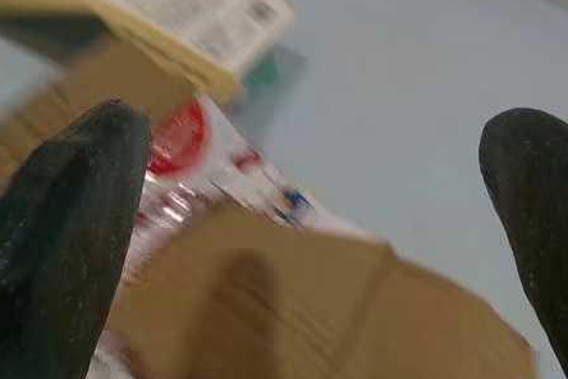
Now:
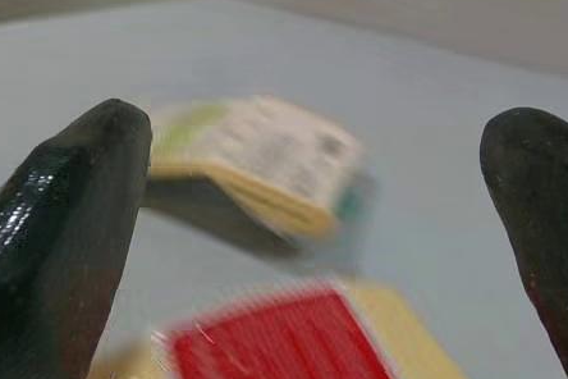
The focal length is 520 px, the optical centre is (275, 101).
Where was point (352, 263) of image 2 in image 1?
[251, 137]
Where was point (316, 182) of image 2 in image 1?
[231, 44]
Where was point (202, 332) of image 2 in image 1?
hidden
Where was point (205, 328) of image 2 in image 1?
hidden
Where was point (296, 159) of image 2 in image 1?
[213, 16]
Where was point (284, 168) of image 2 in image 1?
[196, 23]
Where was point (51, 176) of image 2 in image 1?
on the gripper
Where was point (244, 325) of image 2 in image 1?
hidden
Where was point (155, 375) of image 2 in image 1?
out of view
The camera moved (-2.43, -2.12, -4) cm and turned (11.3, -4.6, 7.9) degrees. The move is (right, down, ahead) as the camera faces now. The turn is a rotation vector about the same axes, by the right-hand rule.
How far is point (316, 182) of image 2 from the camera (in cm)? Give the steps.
Same point in image 1: (231, 44)
Lens distortion: small
Corrected for the turn = (231, 44) rotated by (-11.3, 4.6, -7.9) degrees = (273, 150)
Parallax in x = 273 - 316 = -43 px
Pixels from centre = 273 - 275 = -2 px
Depth = (focal length * move right - pixels from centre * move ahead) / parallax = (520 * (-2.43) - (-2) * (-4)) / (-43) = (-1263.6 - 8) / (-43) = -1271.6 / (-43) = 29.6 cm
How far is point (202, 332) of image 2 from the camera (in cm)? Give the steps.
Same point in image 1: hidden, so can't triangulate
Estimated depth ~ 19.7 cm
